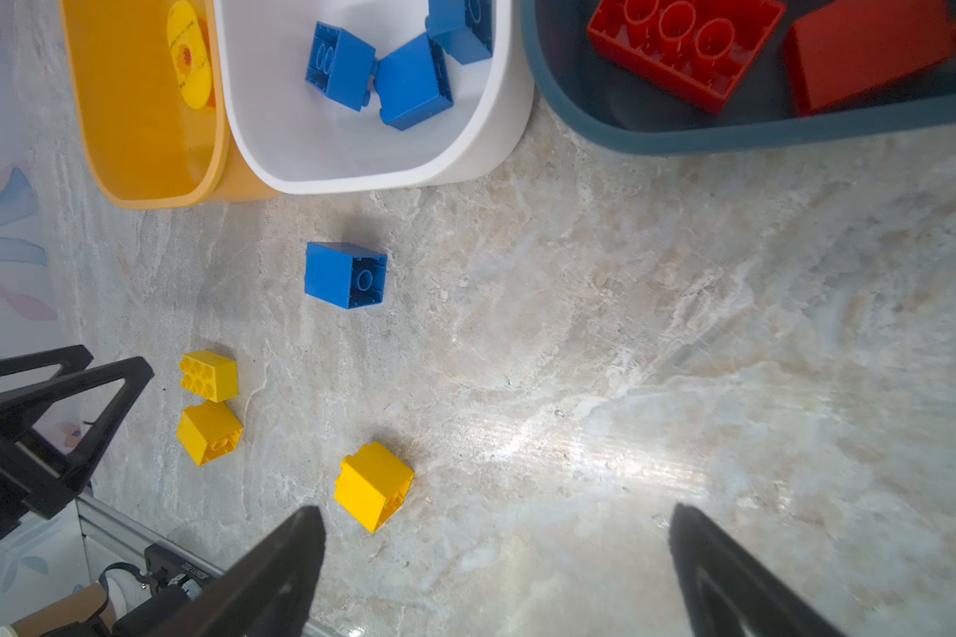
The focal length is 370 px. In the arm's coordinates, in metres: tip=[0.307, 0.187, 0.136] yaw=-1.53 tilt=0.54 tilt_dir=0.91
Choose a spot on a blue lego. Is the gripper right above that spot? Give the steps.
Blue lego: pixel (344, 268)
Spot straight below the gripper: (585, 385)
Offset right in the image: about -0.140 m
Offset up in the image: about 0.061 m
Image right, in the arm's axes = (cos(yaw), sin(yaw)) = (cos(-1.53), sin(-1.53)) = (0.041, -0.999)
Image up, in the arm's axes = (-sin(yaw), cos(yaw)) = (0.999, 0.041)
Move = offset right * image right + offset up * image up = -0.140 * (0.041, -0.999) + 0.061 * (0.999, 0.041) = (0.055, 0.142) m
Goal = tip + move = (0.307, 0.187) + (0.055, 0.142) = (0.362, 0.329) m
Length of the move = sqrt(0.055^2 + 0.142^2) = 0.152 m
Lined up (within 0.02 m)? 0.152 >= 0.02, so no
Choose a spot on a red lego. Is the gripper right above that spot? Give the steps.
Red lego: pixel (687, 38)
Spot straight below the gripper: (585, 385)
Offset right in the image: about 0.041 m
Offset up in the image: about 0.144 m
Image right, in the arm's axes = (cos(yaw), sin(yaw)) = (cos(-1.53), sin(-1.53)) = (0.041, -0.999)
Image up, in the arm's axes = (-sin(yaw), cos(yaw)) = (0.999, 0.041)
Move = offset right * image right + offset up * image up = 0.041 * (0.041, -0.999) + 0.144 * (0.999, 0.041) = (0.146, -0.035) m
Goal = tip + move = (0.307, 0.187) + (0.146, -0.035) = (0.453, 0.152) m
Length of the move = sqrt(0.146^2 + (-0.035)^2) = 0.150 m
Lined up (within 0.02 m)? 0.150 >= 0.02, so no
